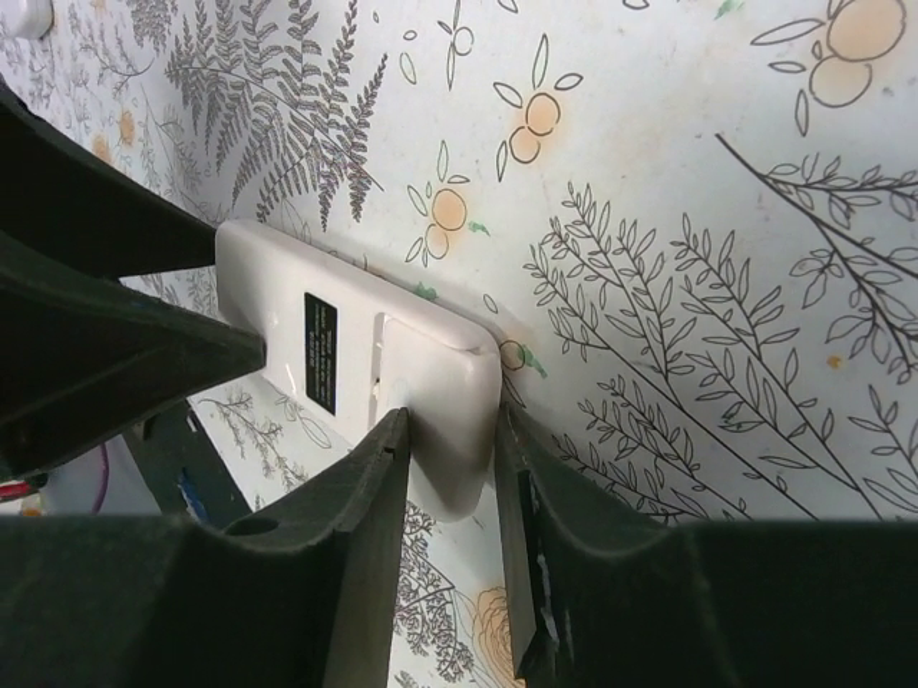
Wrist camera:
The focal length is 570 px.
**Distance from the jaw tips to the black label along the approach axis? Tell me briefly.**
3.6 cm or so.

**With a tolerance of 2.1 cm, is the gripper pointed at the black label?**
no

